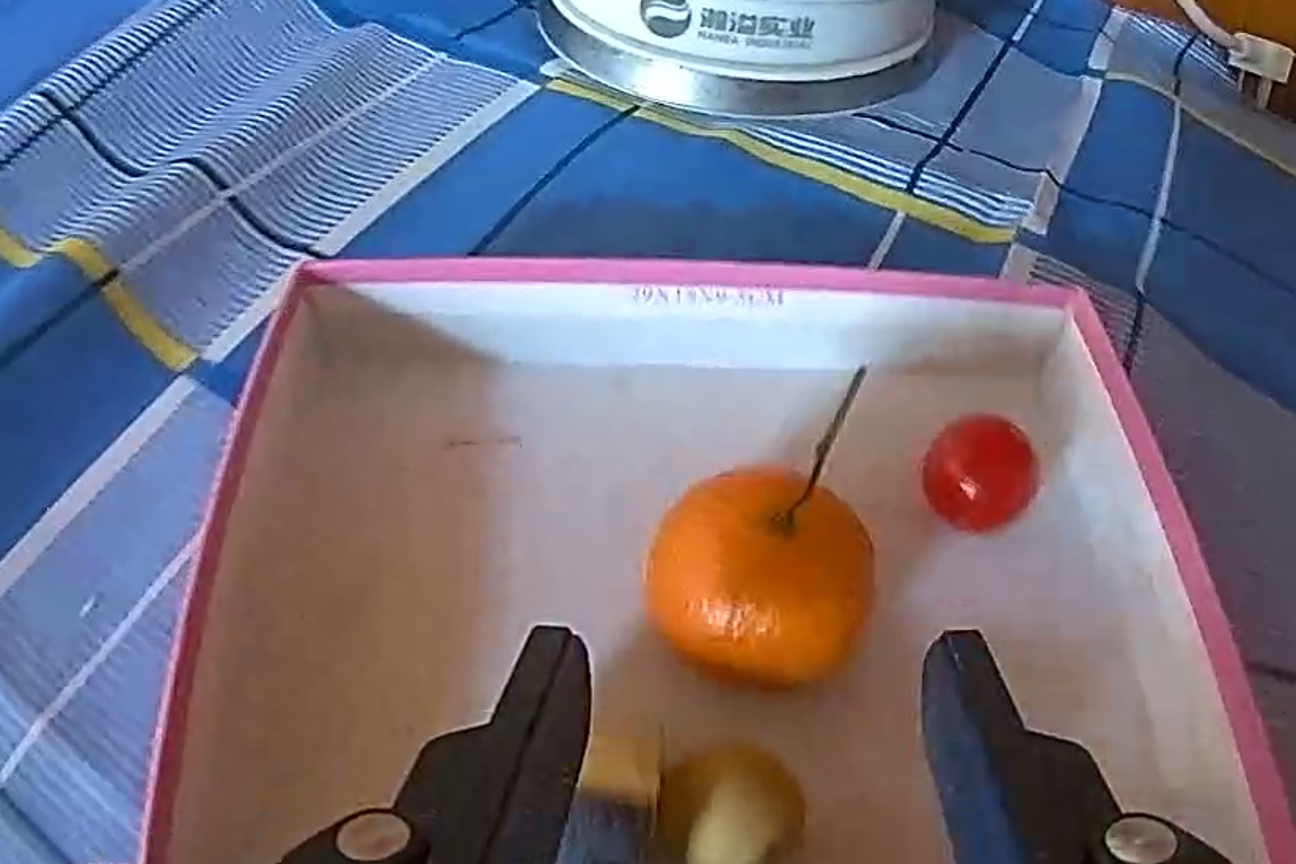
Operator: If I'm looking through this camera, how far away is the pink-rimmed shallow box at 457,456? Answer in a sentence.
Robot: The z-distance from the camera to the pink-rimmed shallow box at 457,456 is 0.202 m.
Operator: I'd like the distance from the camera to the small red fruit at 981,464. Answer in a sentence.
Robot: The depth of the small red fruit at 981,464 is 0.195 m.
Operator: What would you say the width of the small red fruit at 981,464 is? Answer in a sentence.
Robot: The true width of the small red fruit at 981,464 is 0.025 m.
